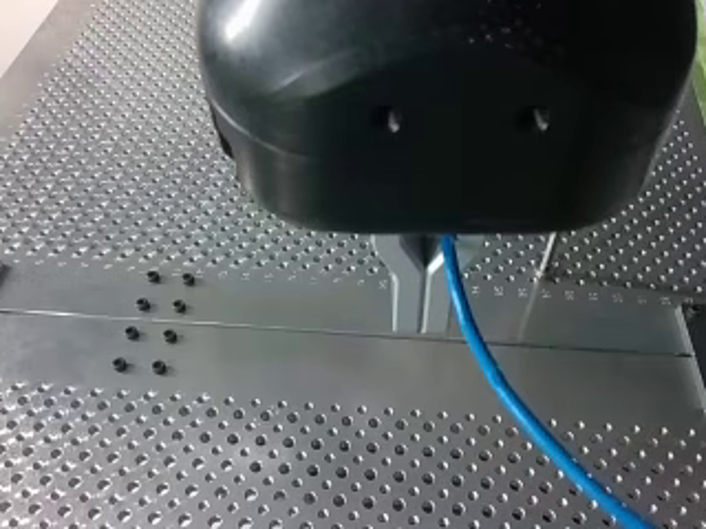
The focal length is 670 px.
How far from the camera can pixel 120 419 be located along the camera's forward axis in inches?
19.29

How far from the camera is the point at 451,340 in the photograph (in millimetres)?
537

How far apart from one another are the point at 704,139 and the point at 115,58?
0.671 metres

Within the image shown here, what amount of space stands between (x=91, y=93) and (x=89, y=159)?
116 millimetres

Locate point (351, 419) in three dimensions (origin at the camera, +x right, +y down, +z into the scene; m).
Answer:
(-0.001, 0.114, 0.489)

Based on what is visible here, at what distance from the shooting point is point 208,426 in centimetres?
48.6

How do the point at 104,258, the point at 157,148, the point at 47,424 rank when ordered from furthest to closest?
the point at 157,148 > the point at 104,258 > the point at 47,424

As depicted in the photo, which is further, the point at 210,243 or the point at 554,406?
the point at 210,243

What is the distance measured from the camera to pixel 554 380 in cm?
51.1

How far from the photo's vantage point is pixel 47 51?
82.2cm

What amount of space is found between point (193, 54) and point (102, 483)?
0.541 meters

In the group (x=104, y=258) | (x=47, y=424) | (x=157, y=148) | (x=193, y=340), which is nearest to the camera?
(x=47, y=424)

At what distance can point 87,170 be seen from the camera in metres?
0.678

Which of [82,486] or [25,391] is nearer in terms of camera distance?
[82,486]

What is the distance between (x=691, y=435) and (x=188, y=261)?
0.427 metres

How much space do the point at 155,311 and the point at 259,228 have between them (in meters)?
0.124

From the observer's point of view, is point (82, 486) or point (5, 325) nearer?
point (82, 486)

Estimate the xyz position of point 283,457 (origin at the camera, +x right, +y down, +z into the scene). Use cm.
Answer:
(-4.9, 13.6, 46.9)

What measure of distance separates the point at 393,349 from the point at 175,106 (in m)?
0.397

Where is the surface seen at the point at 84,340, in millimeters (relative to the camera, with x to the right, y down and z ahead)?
(-212, 61, 538)

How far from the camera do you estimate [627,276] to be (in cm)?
58.2

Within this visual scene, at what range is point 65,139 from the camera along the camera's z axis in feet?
2.330

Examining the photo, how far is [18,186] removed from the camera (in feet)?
2.173
